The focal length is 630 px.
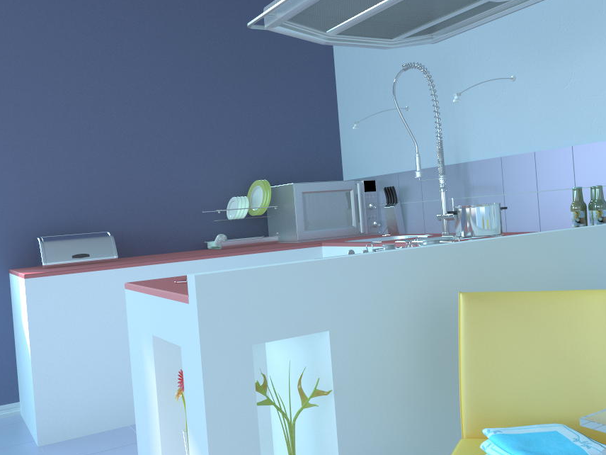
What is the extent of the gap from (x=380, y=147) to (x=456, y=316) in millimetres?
2250

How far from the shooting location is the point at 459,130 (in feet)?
11.0

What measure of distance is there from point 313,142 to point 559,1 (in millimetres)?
1794

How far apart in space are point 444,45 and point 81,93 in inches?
78.4

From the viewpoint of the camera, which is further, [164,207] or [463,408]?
[164,207]

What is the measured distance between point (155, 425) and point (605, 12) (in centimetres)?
236

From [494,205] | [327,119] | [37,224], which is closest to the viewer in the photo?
[494,205]

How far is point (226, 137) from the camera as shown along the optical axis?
12.6ft

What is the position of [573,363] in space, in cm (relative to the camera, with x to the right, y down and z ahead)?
(60, 30, 141)

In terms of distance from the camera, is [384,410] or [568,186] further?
[568,186]

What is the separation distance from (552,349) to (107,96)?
2815 mm

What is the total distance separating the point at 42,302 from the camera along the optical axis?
2721 mm

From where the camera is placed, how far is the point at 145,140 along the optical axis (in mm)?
3583

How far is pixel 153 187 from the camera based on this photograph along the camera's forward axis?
3.60 m

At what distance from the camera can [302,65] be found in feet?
13.6

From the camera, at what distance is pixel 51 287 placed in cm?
274

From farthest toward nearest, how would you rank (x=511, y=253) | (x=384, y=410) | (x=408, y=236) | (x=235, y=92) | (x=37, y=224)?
(x=235, y=92) > (x=408, y=236) > (x=37, y=224) > (x=511, y=253) > (x=384, y=410)

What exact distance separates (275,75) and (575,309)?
9.71 feet

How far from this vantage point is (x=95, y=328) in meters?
2.84

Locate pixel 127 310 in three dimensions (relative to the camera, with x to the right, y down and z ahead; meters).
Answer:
(-0.54, 0.25, 1.90)

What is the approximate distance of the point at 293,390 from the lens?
1762 millimetres

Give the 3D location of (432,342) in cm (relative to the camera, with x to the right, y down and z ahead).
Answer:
(36, 32, 176)

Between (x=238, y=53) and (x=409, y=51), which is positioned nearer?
(x=409, y=51)
